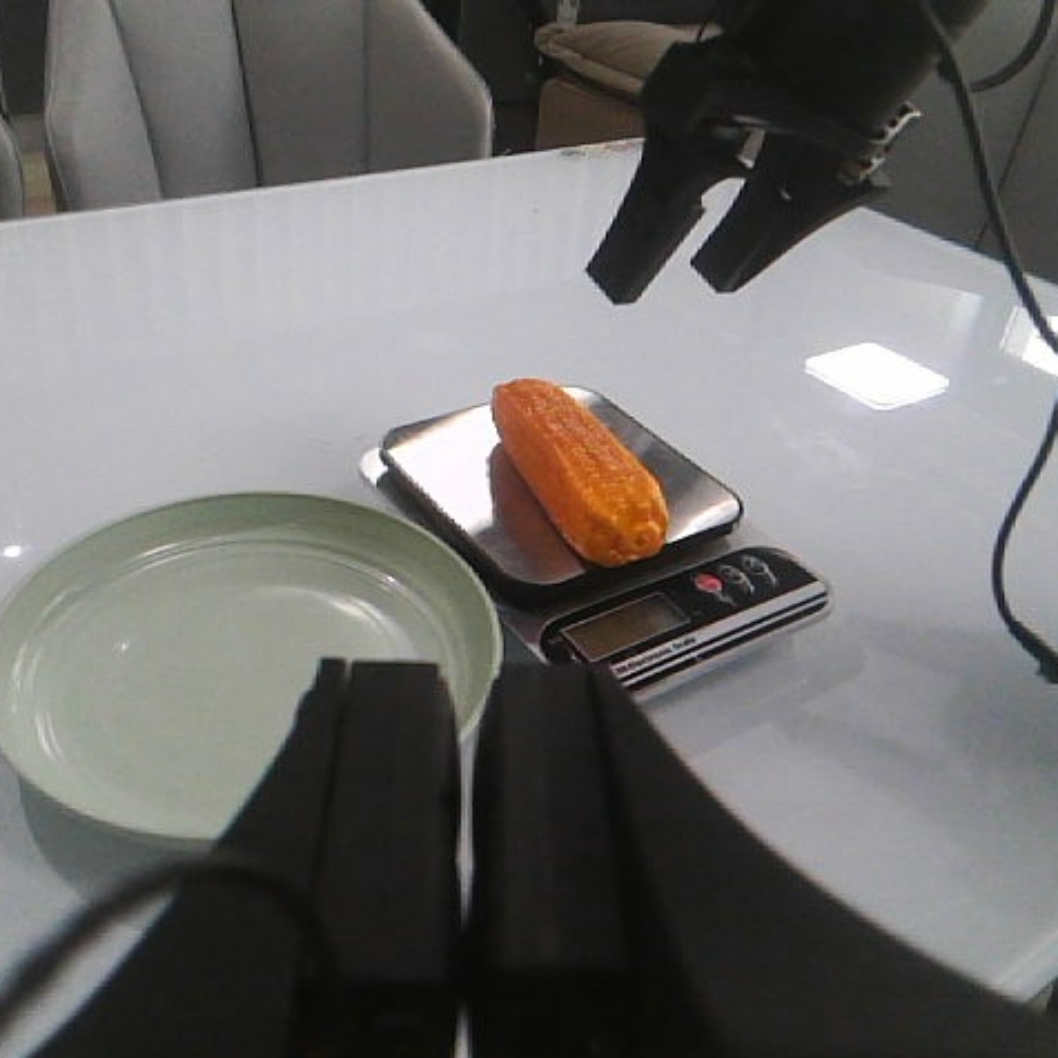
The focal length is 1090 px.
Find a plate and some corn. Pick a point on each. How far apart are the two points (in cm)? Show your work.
Plate: pixel (152, 658), depth ≈ 44.9 cm
Corn: pixel (589, 479), depth ≈ 46.1 cm
Difference across the image ≈ 19.5 cm
Depth difference = 46.1 - 44.9 = 1.2 cm
Distance = sqrt(difference across the image^2 + depth difference^2) = sqrt(19.5^2 + 1.2^2) = 19.5 cm
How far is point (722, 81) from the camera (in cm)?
35.6
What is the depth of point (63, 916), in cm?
35.9
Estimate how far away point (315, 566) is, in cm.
50.3
